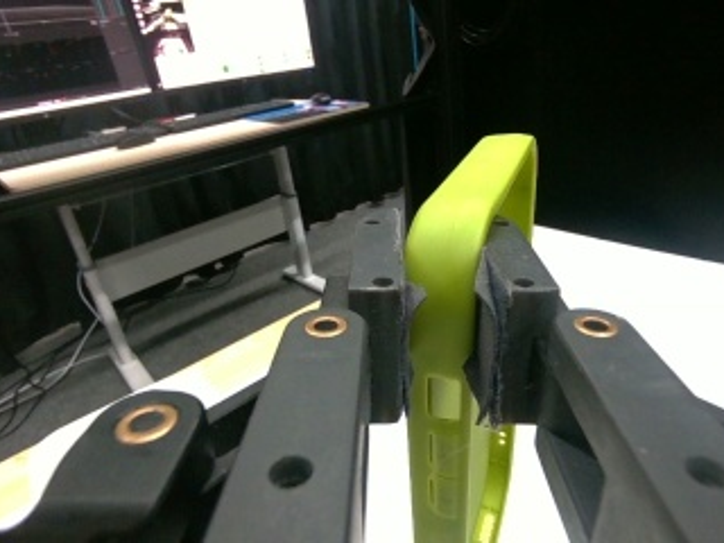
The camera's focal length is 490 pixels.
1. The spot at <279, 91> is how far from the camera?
223.2 cm
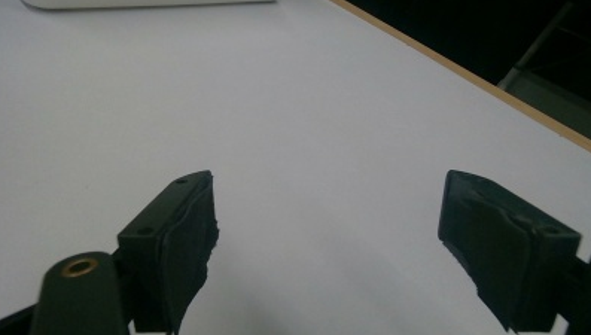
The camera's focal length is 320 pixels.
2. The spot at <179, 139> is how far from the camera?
19.5 cm
